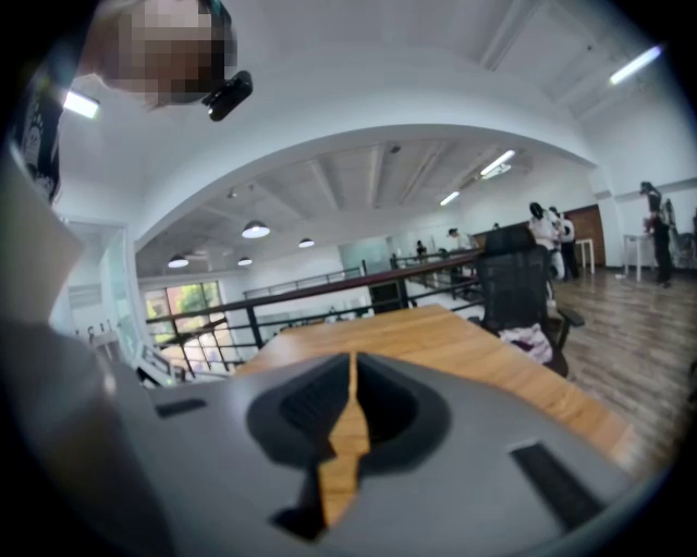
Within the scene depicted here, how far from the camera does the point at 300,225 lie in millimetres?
6397

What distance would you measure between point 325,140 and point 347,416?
1639 millimetres

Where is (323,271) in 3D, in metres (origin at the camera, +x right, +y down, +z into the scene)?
(-1.213, -0.103, 6.534)

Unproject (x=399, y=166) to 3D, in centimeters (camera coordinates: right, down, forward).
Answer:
(122.0, -291.0, 392.0)

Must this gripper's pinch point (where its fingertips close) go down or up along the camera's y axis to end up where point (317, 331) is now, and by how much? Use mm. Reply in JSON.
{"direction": "down", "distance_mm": 275}

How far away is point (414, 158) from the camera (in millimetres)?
3550

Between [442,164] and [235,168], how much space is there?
4.760 m

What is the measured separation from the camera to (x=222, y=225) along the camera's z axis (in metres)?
4.603

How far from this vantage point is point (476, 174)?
3682mm

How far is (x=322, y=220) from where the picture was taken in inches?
251.45

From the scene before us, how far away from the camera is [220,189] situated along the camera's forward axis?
127.8cm

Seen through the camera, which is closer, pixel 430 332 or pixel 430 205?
pixel 430 332

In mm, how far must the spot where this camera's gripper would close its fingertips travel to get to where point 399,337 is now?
608

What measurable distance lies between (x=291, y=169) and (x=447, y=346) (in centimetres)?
436.4

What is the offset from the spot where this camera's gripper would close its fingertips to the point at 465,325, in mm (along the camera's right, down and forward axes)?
(462, 160, 474)

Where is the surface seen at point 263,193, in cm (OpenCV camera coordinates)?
(-242.8, -216.0, 379.3)

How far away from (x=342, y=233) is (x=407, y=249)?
8.536 ft

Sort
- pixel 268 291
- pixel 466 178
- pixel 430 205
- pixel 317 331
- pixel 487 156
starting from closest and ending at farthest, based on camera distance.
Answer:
pixel 317 331 → pixel 487 156 → pixel 466 178 → pixel 430 205 → pixel 268 291

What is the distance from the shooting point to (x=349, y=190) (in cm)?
504.9

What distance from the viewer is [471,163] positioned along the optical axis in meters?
3.506

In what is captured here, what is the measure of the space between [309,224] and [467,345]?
6.709 meters

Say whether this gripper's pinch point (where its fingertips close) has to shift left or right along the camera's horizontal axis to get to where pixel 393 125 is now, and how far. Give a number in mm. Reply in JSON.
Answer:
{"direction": "right", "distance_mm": 325}

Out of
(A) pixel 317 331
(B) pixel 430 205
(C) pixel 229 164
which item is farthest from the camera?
(B) pixel 430 205

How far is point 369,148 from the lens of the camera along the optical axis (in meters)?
3.151

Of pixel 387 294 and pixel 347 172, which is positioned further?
pixel 387 294

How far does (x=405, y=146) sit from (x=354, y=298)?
4.570 metres
